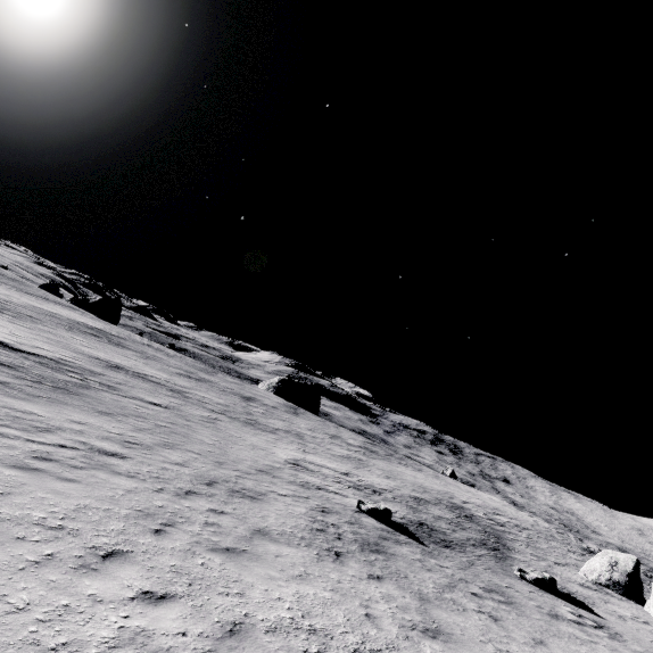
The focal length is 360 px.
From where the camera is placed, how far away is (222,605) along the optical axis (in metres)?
5.07

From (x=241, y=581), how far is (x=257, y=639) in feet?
4.94

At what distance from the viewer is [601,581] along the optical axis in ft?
66.8

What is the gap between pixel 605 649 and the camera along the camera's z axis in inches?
395

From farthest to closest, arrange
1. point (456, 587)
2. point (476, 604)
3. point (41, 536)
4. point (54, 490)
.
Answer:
point (456, 587) → point (476, 604) → point (54, 490) → point (41, 536)

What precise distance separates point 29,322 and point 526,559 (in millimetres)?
39407

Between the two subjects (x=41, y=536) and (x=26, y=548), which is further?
(x=41, y=536)

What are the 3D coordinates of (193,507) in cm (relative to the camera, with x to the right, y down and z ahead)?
(-311, 428, 831)

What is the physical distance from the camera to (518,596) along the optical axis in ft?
39.4

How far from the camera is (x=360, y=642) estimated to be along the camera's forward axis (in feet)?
18.0

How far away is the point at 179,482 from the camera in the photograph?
31.4 feet

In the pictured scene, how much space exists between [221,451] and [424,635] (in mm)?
10695

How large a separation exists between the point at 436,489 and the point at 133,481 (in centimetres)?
3024

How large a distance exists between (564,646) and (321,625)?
7.57 metres

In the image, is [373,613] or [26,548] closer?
[26,548]

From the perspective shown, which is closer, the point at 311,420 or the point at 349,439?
the point at 349,439

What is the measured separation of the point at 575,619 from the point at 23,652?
606 inches

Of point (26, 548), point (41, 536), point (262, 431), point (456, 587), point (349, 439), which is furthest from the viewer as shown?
point (349, 439)

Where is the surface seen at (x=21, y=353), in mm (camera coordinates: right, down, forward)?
(-15141, 1404, 17405)

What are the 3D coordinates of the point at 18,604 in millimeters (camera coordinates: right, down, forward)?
(-3257, 2957, 3662)

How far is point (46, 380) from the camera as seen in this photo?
1438 centimetres

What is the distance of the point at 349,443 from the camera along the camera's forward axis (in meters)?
42.3

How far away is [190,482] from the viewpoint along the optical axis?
9.93 m
